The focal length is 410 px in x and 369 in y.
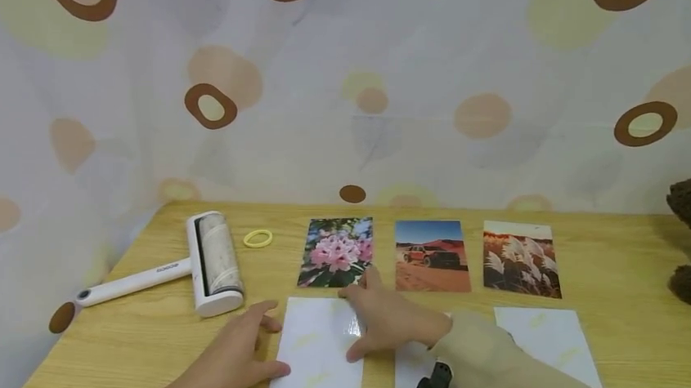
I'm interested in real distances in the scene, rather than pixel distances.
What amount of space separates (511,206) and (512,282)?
0.498ft

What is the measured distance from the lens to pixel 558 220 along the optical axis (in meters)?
0.621

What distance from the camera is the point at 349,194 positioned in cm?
67.5

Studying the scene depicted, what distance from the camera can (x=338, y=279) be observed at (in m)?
0.559

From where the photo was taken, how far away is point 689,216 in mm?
510

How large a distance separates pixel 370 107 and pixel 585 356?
16.94 inches

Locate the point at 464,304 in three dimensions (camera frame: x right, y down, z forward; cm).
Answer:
(15.3, 15.7, 50.3)

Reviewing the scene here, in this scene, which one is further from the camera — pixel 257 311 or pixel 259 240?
pixel 259 240

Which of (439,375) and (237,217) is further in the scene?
(237,217)

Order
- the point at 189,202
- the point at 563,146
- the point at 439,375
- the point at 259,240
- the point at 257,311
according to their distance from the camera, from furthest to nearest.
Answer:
the point at 189,202 → the point at 259,240 → the point at 563,146 → the point at 257,311 → the point at 439,375

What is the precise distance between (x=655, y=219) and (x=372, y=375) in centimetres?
53.1

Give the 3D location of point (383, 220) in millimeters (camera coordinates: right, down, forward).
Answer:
(63, 49, 662)

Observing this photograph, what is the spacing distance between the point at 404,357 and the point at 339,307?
10.4 cm

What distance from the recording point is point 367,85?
533 millimetres

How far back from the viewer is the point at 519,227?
610 mm

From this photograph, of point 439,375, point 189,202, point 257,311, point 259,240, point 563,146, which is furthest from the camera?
point 189,202

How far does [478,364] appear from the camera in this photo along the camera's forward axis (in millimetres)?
358

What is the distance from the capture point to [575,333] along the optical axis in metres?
0.459

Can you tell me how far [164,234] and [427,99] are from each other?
462 millimetres

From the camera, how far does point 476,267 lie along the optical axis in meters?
0.557

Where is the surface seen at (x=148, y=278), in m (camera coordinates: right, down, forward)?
(-0.264, 0.127, 0.564)

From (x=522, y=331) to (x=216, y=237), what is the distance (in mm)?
429

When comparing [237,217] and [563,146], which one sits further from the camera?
[237,217]
